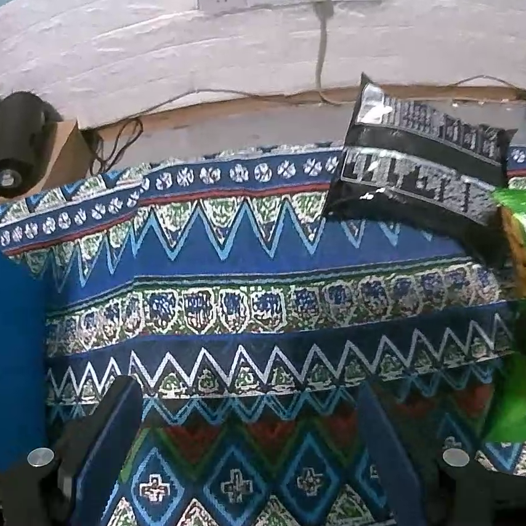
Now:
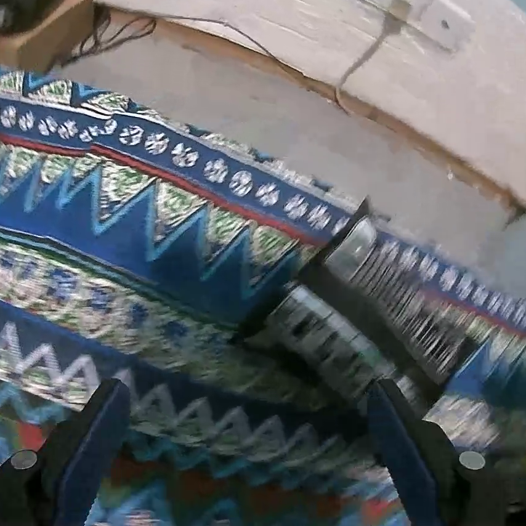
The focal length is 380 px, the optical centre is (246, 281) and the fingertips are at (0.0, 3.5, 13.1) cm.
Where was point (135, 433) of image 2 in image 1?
[272, 398]
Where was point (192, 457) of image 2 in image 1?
[330, 399]
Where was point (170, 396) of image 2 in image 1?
[284, 355]
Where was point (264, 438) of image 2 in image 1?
[385, 358]
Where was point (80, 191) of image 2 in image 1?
[145, 235]
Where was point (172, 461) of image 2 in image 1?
[315, 410]
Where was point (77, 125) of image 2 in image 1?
[121, 199]
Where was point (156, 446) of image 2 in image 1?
[295, 402]
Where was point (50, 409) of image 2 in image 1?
[189, 406]
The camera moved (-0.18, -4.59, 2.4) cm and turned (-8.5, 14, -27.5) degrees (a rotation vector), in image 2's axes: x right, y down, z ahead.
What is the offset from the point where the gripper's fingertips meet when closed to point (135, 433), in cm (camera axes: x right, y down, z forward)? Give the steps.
Match in image 1: (272, 398)
Lens distortion: too large to triangulate
Estimated depth ~ 14.8 cm
Right of the camera ~ -4.8 cm
Down from the camera ~ 6.5 cm
Offset = (right, down, depth) - fingertips = (-4.8, 6.5, 14.8) - (0.0, 3.5, 13.1) = (-4.8, 3.0, 1.7) cm
Is that point where the fingertips would close? no
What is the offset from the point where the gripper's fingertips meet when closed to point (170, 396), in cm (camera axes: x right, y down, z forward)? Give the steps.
Match in image 1: (284, 355)
Lens distortion: small
With the camera's turn undone = (284, 355) rotated by (8.5, -14, 27.5) degrees = (169, 287)
Disparity in y = 287 - 396 = -109 px
Pixels from centre = 287 - 281 = 6 px
Depth = (focal length * move down - pixels from centre * move ahead) / disparity = (380 * (-4.59) - 6 * 2.4) / (-109) = (-1744.2 - 14.4) / (-109) = -1758.6 / (-109) = 16.1 cm
Right of the camera ~ -3.4 cm
Down from the camera ~ 5.1 cm
Offset = (right, down, depth) - fingertips = (-3.4, 5.1, 16.1) - (0.0, 3.5, 13.1) = (-3.4, 1.6, 3.0) cm
Is that point where the fingertips would close? no
